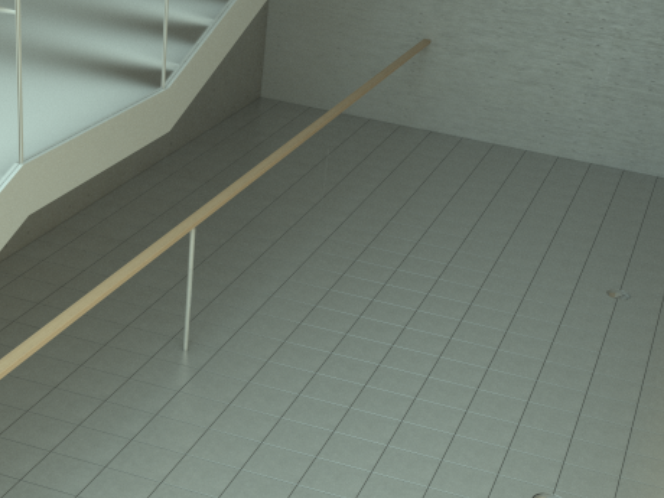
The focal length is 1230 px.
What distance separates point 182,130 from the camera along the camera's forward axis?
11493mm

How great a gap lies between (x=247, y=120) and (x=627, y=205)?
3.75m

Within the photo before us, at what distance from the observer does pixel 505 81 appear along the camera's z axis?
41.3ft

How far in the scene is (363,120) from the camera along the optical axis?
13.0 m

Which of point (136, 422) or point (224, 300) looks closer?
point (136, 422)

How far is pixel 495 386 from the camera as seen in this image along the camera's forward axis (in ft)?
25.6

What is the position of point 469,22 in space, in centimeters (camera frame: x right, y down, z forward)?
(130, -208, 1251)

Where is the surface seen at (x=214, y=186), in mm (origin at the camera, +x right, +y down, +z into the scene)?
(-993, -493, 10653)

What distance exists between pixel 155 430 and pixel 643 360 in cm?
351

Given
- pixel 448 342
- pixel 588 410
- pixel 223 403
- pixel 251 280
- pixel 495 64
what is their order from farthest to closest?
pixel 495 64, pixel 251 280, pixel 448 342, pixel 588 410, pixel 223 403

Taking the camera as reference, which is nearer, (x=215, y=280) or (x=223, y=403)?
(x=223, y=403)

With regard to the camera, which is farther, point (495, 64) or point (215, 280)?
point (495, 64)

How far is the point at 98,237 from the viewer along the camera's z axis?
932 cm

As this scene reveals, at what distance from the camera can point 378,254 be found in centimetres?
965

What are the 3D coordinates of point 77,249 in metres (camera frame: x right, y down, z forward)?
(-1.85, 0.01, 9.07)

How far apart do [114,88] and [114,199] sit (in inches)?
149

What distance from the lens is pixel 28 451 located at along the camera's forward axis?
6.42 m

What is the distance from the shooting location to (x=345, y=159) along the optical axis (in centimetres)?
1176

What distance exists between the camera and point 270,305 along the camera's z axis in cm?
854

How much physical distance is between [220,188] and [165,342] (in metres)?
3.02

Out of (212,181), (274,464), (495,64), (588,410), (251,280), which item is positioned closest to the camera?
(274,464)

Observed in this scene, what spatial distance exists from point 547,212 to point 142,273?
3.93 metres

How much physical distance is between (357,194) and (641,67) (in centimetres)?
316
